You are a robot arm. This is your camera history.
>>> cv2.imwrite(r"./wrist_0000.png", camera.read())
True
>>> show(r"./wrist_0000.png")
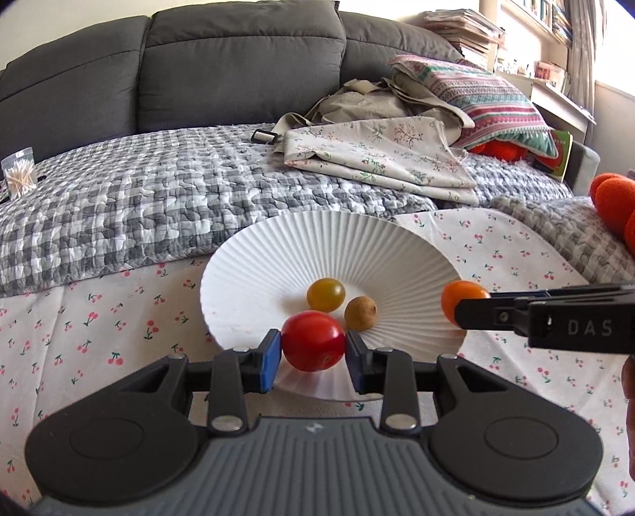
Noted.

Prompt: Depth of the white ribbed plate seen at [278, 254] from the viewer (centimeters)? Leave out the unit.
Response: 28.0

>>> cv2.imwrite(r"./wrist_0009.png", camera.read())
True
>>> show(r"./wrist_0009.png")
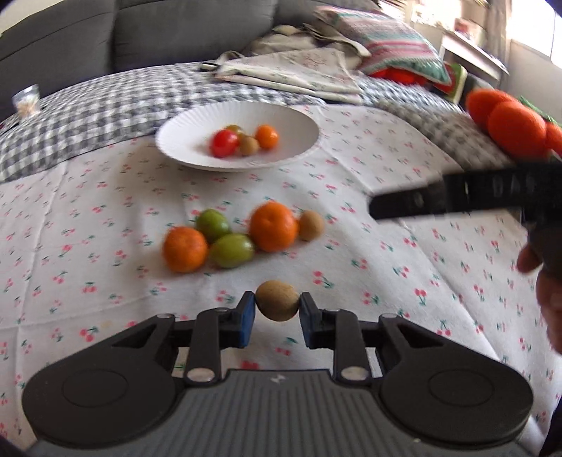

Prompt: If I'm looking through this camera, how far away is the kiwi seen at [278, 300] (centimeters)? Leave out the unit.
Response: 13.6

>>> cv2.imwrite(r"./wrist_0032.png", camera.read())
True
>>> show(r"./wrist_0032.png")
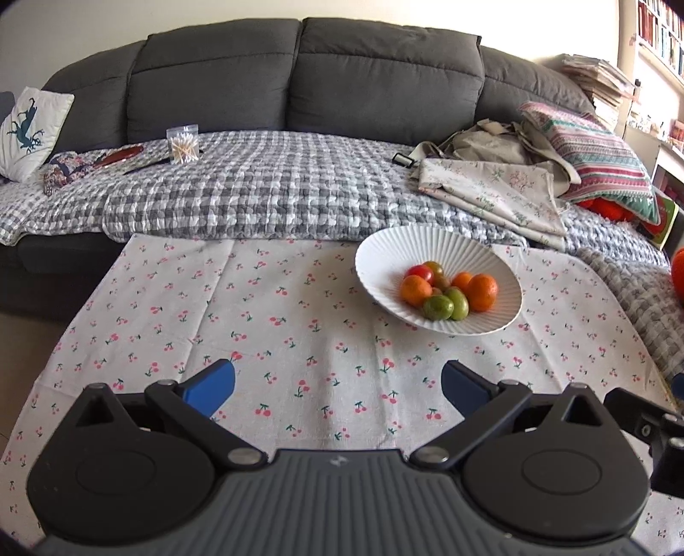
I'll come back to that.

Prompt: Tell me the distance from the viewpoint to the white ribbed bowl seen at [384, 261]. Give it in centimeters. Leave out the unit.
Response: 41.2

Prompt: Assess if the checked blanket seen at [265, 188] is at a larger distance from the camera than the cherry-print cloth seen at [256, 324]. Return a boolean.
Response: true

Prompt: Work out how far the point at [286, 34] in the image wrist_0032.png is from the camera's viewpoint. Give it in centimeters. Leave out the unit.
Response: 78.2

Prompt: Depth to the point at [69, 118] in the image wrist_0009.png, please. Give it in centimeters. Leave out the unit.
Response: 32.0

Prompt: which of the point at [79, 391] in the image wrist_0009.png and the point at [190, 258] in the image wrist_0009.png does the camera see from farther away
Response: point at [190, 258] in the image wrist_0009.png

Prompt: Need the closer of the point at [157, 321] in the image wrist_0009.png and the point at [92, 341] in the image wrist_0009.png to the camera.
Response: point at [157, 321] in the image wrist_0009.png

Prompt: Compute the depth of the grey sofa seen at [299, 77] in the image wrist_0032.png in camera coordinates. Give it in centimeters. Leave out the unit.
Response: 81.8

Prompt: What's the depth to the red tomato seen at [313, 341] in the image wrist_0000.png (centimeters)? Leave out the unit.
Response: 14.1

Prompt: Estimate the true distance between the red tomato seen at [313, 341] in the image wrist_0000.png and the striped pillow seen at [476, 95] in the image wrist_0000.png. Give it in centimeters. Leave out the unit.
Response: 67.1

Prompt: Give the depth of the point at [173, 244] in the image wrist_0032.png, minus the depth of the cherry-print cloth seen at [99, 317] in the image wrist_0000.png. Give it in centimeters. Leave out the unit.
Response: 22.4

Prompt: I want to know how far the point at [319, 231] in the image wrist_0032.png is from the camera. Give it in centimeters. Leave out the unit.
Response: 46.8

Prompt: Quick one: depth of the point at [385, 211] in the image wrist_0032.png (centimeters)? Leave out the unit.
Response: 48.8

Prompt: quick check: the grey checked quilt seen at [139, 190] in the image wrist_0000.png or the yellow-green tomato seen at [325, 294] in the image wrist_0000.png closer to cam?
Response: yellow-green tomato

